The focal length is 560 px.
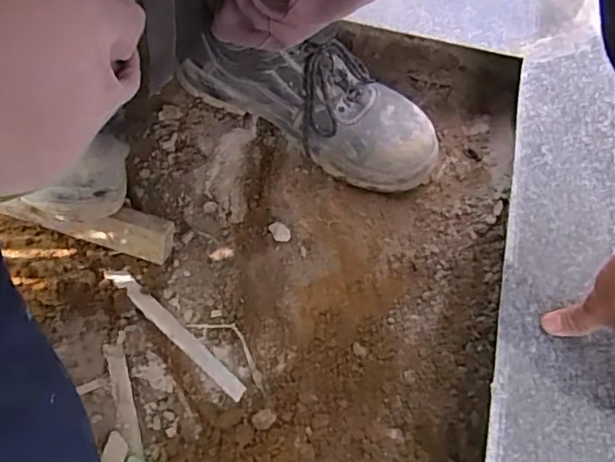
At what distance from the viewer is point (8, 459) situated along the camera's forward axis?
0.916ft

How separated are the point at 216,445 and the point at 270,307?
13.3 centimetres

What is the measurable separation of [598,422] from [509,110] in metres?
0.34

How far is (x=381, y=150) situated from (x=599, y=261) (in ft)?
0.70

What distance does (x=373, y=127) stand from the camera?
558 mm

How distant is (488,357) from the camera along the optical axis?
53.4 cm

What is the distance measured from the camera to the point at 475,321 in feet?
1.83

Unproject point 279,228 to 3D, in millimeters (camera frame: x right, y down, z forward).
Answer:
(-28, -3, 571)

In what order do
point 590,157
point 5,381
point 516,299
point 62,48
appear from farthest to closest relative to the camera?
point 590,157 → point 516,299 → point 5,381 → point 62,48

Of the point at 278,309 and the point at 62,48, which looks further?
the point at 278,309

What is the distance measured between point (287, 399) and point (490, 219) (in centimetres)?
27.8

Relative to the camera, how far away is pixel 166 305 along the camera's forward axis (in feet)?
1.80

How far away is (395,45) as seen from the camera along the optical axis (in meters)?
0.64

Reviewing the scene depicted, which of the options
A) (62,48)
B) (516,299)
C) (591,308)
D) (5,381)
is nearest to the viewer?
(62,48)

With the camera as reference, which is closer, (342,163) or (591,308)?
(591,308)

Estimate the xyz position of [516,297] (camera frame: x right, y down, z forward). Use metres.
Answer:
(0.173, 0.055, 0.476)

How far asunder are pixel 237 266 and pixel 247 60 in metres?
0.20

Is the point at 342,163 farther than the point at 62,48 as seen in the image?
Yes

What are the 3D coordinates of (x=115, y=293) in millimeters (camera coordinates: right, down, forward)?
(-186, 61, 539)

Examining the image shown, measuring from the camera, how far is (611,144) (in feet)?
1.78

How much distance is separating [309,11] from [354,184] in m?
0.21

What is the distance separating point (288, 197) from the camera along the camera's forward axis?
0.59 meters

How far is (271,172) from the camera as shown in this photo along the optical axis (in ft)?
1.95
